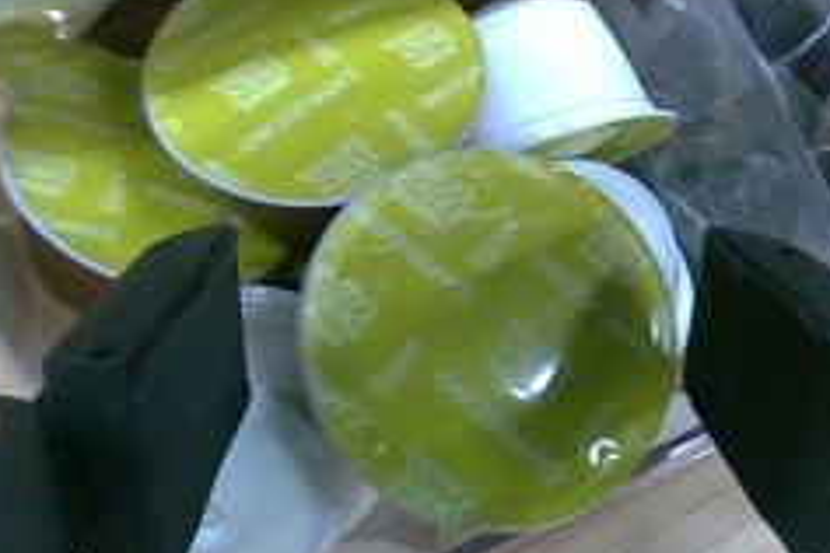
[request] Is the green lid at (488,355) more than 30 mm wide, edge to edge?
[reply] Yes
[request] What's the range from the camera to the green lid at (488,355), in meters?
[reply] Approximately 0.102 m.
